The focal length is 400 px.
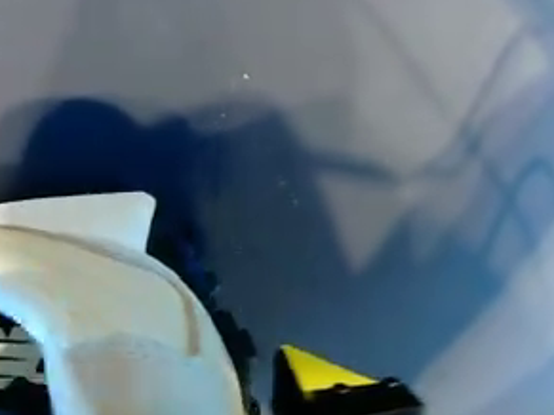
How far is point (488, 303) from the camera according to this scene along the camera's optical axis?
22.4 centimetres

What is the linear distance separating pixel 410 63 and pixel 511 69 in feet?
0.328

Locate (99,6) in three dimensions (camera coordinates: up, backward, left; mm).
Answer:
(81, -135, 68)

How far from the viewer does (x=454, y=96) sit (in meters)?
0.205

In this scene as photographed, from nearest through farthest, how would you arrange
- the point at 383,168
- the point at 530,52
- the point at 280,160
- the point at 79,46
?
the point at 79,46 < the point at 280,160 < the point at 383,168 < the point at 530,52

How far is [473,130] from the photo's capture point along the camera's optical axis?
212 mm

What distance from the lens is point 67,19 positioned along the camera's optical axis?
13.1 cm

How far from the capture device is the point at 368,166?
0.183m

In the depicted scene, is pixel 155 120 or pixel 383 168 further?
pixel 383 168

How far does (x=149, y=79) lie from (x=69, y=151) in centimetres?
4.2

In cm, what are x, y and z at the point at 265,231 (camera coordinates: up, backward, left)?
(-1.0, -16.5, 0.5)

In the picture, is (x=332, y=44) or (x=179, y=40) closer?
(x=179, y=40)

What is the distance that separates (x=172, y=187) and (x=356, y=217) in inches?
3.30

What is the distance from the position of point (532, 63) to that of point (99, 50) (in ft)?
0.931

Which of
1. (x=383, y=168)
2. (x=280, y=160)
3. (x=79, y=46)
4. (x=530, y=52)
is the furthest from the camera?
(x=530, y=52)

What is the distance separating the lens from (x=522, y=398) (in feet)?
0.842

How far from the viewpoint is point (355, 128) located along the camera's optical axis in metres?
0.180

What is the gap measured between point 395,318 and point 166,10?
0.178m

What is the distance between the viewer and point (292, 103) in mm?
168

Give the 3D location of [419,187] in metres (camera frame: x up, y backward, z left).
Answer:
(0.010, -0.196, -0.073)

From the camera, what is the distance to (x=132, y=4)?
140 mm

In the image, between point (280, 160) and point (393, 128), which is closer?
point (280, 160)

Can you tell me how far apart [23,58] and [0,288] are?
0.347 feet
